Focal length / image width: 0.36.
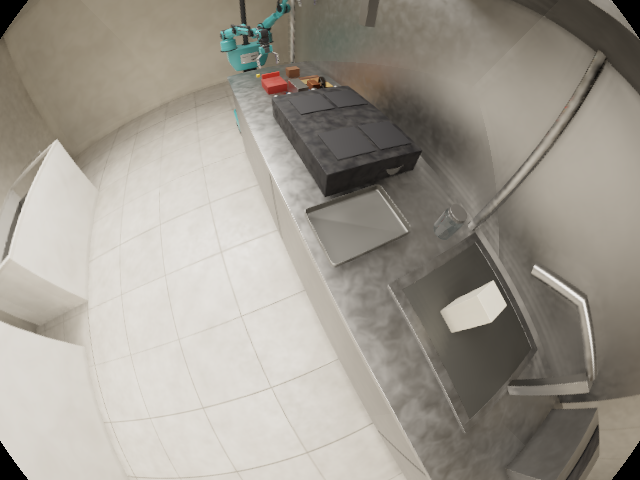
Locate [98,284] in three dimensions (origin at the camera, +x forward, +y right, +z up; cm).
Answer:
(146.1, -219.4, -44.1)

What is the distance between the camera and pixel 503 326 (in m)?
0.65

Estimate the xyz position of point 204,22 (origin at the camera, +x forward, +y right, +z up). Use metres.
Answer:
(2.098, -1.849, 3.482)

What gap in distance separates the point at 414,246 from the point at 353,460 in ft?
4.97

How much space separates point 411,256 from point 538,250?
0.55m

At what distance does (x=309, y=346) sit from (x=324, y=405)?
1.433 feet

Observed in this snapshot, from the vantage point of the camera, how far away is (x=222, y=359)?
133.9 centimetres

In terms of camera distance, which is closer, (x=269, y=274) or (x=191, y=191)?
(x=269, y=274)

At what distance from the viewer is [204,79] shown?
118.92 inches

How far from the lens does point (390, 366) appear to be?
606 mm

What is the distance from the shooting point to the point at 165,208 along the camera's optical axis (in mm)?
1896

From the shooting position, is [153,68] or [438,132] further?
[153,68]

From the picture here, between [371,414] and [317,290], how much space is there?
88.8 centimetres

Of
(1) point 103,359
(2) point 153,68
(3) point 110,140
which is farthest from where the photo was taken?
(3) point 110,140

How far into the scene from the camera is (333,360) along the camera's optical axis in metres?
1.39

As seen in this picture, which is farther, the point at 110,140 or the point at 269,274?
the point at 110,140

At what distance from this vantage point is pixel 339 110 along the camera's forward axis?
0.99 m

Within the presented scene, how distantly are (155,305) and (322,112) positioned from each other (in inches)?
72.23

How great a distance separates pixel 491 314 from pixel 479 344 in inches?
9.99

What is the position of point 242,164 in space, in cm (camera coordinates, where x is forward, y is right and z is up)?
(218.7, -80.6, 78.5)

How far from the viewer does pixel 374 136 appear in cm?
89.2

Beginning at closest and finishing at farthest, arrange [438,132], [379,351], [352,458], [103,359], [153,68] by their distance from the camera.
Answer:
[379,351] < [438,132] < [352,458] < [103,359] < [153,68]

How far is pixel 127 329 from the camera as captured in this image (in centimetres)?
132.8
